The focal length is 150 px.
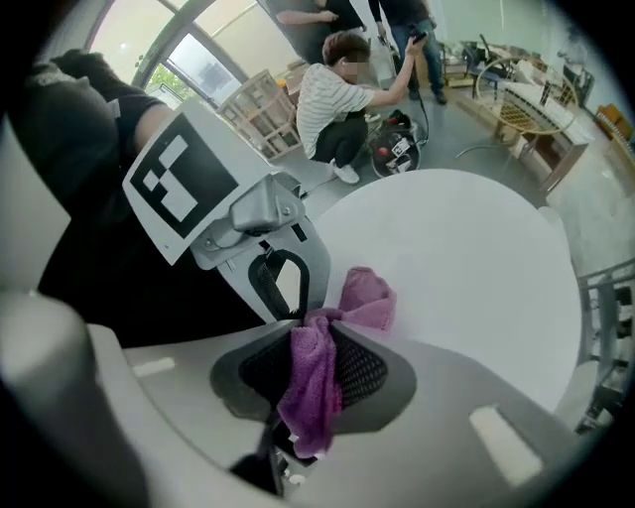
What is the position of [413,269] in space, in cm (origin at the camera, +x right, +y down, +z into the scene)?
(11.4, 2.7, 16.3)

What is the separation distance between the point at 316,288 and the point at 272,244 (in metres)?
0.058

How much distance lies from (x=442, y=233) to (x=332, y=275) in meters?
0.154

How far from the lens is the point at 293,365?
0.082 m

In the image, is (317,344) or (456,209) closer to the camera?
(317,344)

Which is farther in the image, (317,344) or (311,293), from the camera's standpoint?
(311,293)

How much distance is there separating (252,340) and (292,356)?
3.2 centimetres

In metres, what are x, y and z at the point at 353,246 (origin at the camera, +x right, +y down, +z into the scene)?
(0.048, -0.001, 0.205)

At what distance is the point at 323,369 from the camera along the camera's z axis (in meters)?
0.080

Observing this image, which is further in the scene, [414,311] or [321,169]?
[321,169]

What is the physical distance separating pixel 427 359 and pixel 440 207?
194 mm

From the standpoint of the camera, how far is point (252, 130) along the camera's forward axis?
4.673 ft

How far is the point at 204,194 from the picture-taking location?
6.9 cm

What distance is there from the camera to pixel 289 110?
1243mm

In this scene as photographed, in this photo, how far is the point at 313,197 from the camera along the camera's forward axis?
4.355ft

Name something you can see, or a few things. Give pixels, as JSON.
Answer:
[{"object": "purple cloth", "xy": [312, 397]}]

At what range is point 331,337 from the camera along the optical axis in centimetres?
9.3

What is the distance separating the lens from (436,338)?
12.6cm
